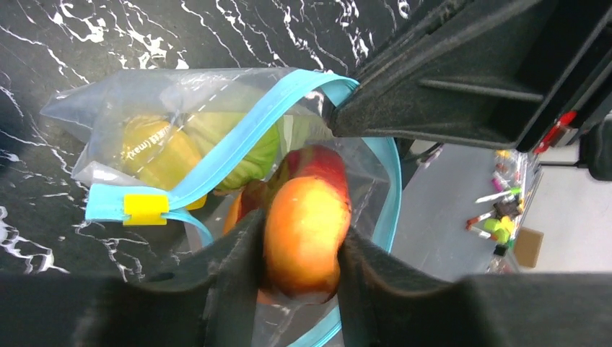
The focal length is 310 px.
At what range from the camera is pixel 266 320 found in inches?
16.52

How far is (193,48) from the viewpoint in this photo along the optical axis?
348 mm

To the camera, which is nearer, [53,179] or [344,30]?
[53,179]

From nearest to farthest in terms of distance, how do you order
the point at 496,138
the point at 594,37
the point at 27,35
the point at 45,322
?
the point at 45,322, the point at 594,37, the point at 496,138, the point at 27,35

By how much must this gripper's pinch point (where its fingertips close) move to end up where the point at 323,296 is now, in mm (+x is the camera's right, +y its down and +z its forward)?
(10, 23, -40)

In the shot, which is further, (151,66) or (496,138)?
(151,66)

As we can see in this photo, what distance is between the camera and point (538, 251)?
83.55 inches

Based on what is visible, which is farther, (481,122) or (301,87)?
(481,122)

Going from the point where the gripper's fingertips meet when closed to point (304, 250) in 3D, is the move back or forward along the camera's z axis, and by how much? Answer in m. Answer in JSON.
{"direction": "back", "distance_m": 0.045}

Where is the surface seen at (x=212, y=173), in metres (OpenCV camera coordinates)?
(-0.033, -0.001, 0.118)

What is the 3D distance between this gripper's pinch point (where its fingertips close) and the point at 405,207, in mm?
464

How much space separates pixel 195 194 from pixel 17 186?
10.18 inches

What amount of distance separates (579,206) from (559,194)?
0.13 m

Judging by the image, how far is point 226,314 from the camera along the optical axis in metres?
0.08

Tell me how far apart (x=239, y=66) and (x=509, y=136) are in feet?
1.05

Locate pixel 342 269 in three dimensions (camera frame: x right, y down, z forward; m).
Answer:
(0.013, 0.029, 0.097)

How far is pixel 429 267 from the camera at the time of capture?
62.4cm

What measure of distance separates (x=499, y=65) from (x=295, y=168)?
0.09 metres

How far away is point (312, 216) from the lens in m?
0.11

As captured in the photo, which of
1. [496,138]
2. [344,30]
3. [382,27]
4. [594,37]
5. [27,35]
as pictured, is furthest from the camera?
[382,27]

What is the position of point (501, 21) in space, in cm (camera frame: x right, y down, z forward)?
(6.5, -5.0, 9.9)

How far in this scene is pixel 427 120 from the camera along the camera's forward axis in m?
0.13

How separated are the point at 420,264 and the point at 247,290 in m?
0.58

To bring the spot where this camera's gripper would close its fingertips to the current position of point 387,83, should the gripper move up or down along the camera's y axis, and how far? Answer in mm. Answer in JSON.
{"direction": "up", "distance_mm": 52}

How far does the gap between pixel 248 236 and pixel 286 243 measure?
1.4cm

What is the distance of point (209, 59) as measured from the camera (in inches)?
14.13

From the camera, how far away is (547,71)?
114mm
